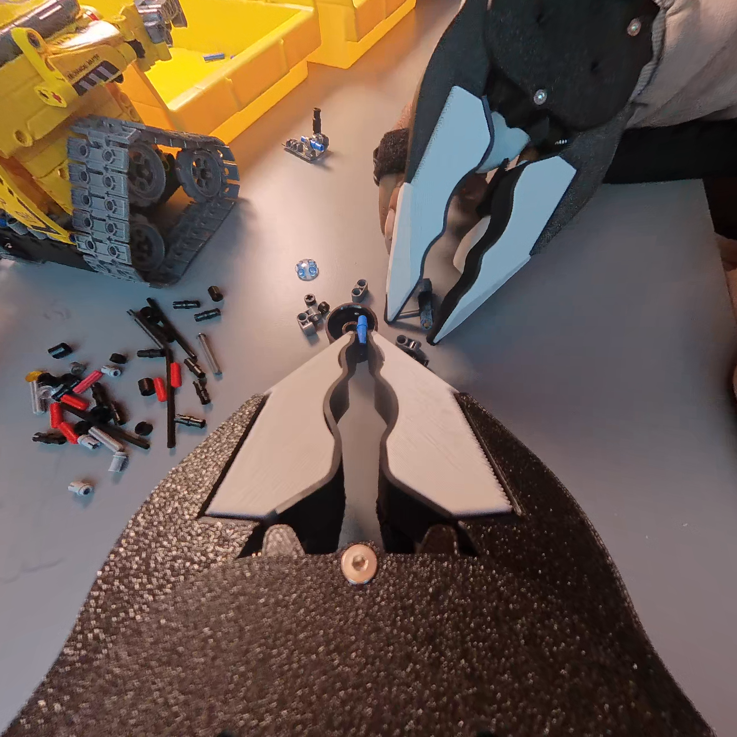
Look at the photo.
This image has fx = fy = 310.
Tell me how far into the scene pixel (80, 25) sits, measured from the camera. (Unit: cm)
16.1
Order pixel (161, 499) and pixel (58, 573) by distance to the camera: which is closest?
pixel (161, 499)
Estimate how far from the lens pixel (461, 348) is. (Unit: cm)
18.9
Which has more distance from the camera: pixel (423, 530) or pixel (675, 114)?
pixel (675, 114)
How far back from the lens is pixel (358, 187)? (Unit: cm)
26.1
